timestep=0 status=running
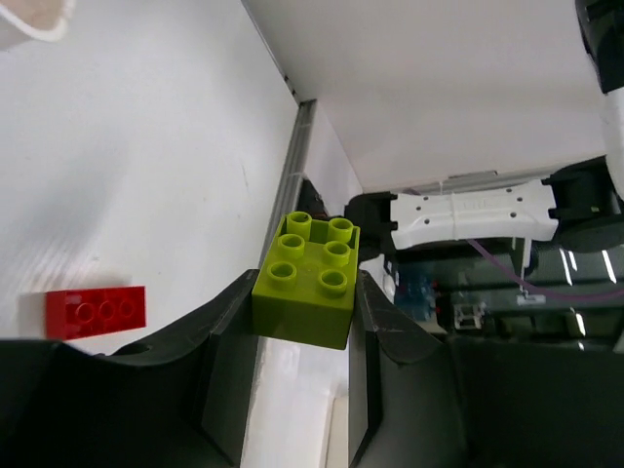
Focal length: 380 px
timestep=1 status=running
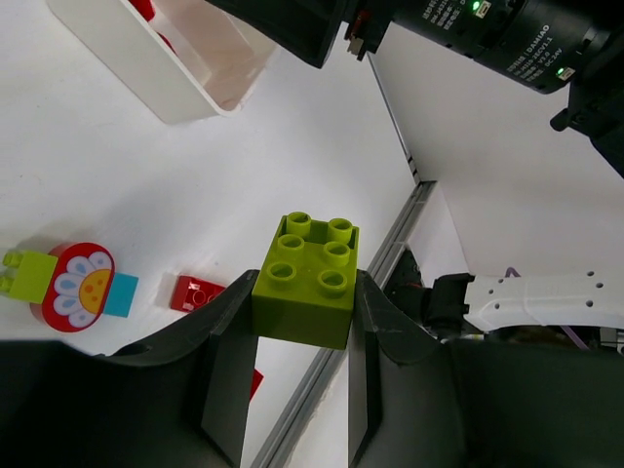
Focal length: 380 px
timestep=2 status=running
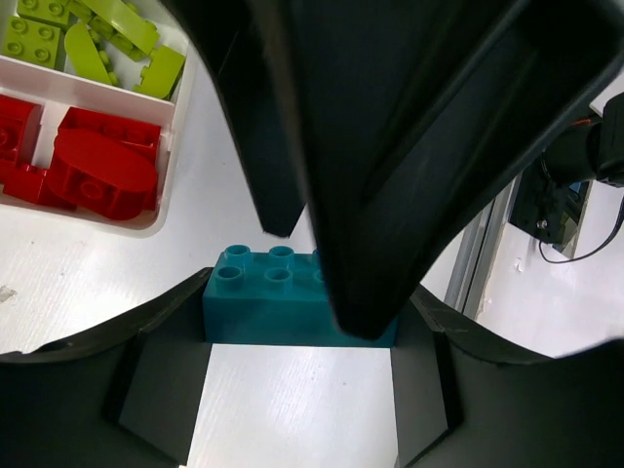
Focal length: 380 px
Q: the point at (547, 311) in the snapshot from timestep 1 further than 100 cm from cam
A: no
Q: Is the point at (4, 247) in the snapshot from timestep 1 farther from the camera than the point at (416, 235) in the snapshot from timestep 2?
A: yes
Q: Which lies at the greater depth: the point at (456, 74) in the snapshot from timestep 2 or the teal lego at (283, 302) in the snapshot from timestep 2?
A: the teal lego at (283, 302) in the snapshot from timestep 2
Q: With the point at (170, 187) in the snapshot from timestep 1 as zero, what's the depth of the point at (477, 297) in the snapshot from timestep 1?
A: 15.6 cm
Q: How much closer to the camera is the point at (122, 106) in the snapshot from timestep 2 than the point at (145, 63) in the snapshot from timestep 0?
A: 7.8 cm
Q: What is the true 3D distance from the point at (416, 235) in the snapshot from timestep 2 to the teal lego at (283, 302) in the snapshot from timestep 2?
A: 5.6 cm
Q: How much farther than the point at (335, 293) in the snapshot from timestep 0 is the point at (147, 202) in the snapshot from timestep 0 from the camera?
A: 21.7 cm
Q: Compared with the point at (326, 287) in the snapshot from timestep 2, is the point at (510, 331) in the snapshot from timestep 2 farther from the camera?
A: yes
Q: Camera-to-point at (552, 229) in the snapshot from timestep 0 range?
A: 43.9 cm
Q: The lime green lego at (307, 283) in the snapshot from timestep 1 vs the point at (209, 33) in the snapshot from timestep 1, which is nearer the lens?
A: the lime green lego at (307, 283) in the snapshot from timestep 1
